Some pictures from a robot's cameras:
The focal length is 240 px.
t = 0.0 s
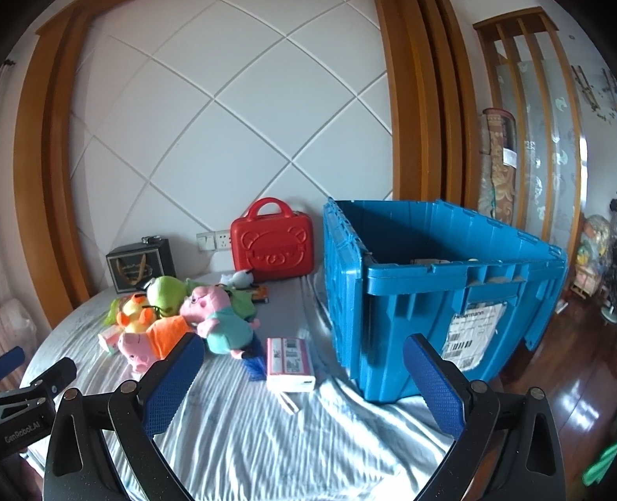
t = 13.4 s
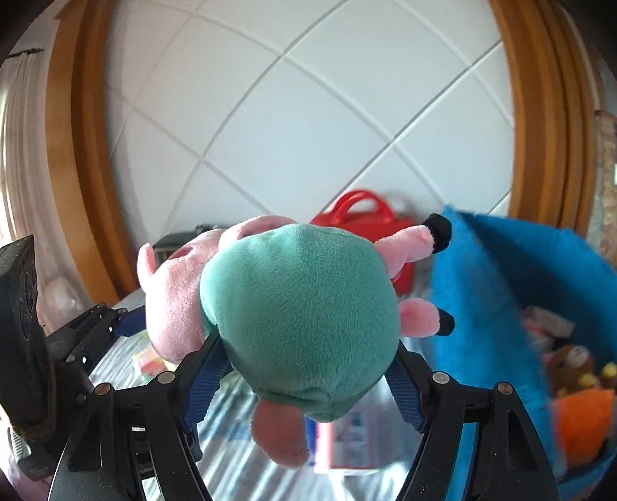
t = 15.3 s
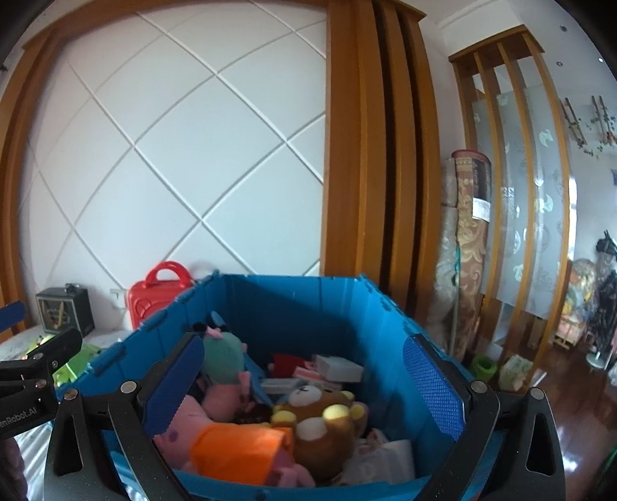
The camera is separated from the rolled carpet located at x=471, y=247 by 90.9 cm.
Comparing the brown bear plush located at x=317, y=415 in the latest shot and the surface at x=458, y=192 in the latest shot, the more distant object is the surface at x=458, y=192 in the latest shot.
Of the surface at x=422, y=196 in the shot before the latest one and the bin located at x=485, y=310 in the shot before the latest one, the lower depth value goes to the bin located at x=485, y=310 in the shot before the latest one.
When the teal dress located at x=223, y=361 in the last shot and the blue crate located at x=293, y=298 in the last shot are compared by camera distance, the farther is the blue crate.
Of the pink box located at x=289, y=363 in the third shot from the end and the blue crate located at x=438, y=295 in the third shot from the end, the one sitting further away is the pink box.
